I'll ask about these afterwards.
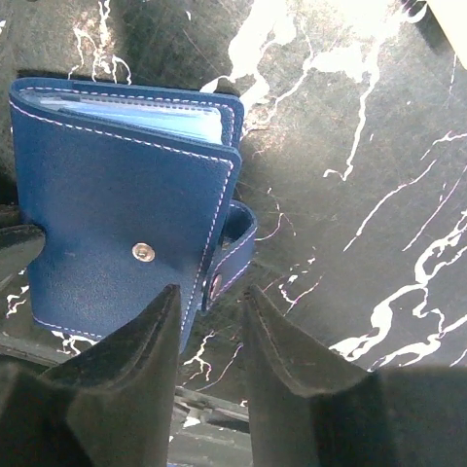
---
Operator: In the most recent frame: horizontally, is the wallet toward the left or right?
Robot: left
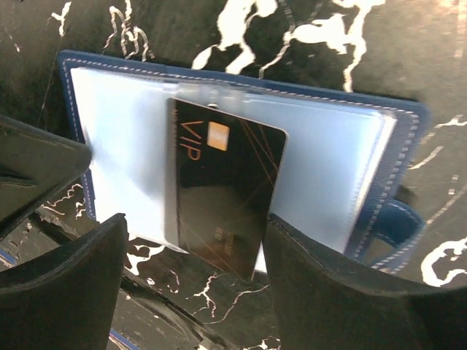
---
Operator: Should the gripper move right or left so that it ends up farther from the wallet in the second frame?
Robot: left
